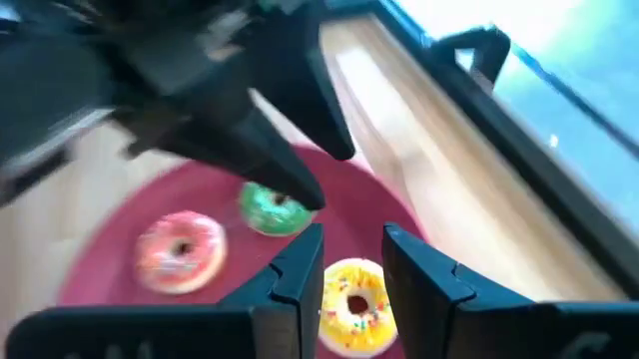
**If x-coordinates increased from the right edge toward the left edge, would the pink-frosted donut at (181, 250) have a higher x-coordinate than the yellow donut at (357, 334)?**
yes

**Sweeping your gaze from the left side of the picture, which of the yellow donut at (357, 334) or the pink-frosted donut at (181, 250) would you notice earlier?**
the pink-frosted donut

**To slide the red-pink plate at (198, 188) away from the centre of the photo, which side of it should you push on, left or right?**
right

